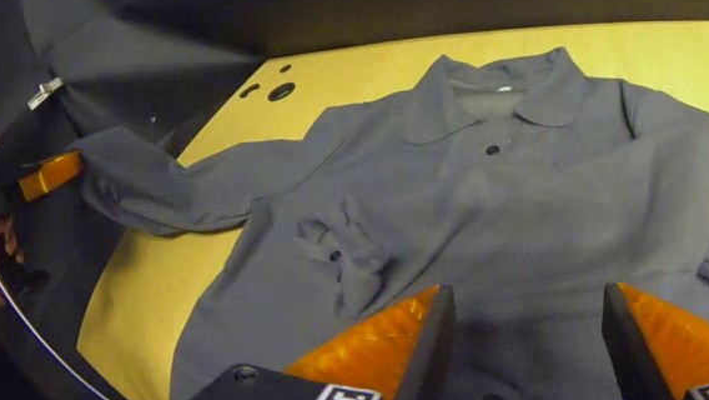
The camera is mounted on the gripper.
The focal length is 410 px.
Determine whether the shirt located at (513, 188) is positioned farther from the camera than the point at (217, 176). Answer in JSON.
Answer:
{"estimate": false}
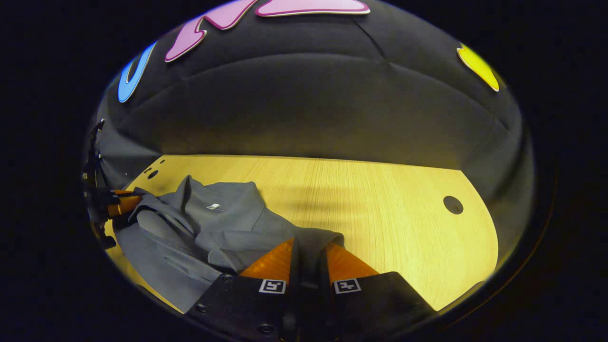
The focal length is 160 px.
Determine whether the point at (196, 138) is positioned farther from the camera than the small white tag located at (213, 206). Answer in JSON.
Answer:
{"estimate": true}
